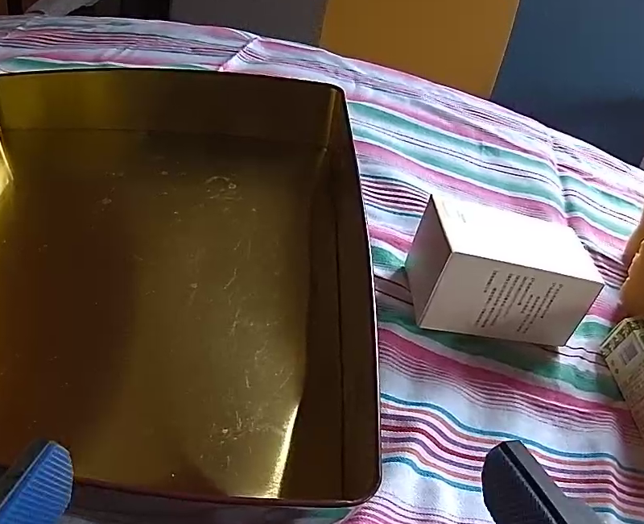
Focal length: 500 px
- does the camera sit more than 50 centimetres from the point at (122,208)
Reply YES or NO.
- NO
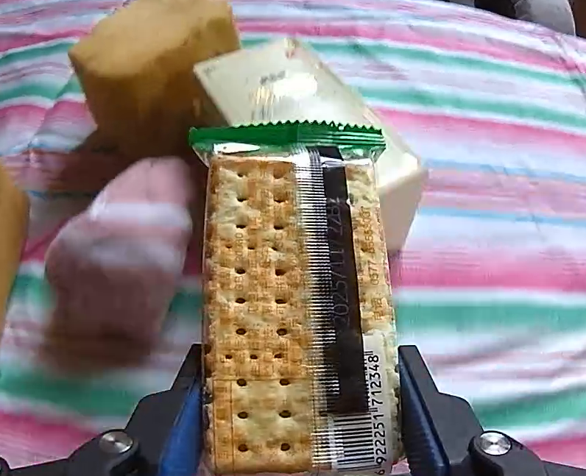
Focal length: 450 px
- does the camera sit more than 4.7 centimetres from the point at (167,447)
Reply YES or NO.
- YES
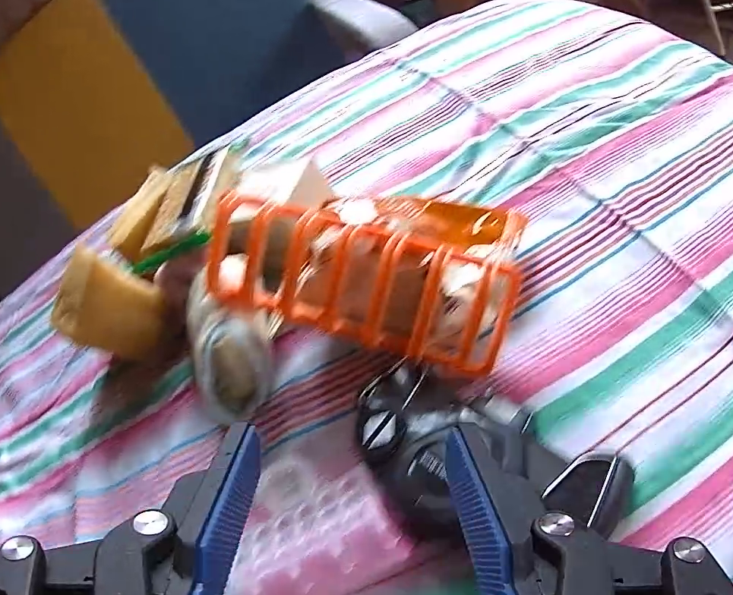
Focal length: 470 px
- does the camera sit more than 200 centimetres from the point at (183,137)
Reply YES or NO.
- NO
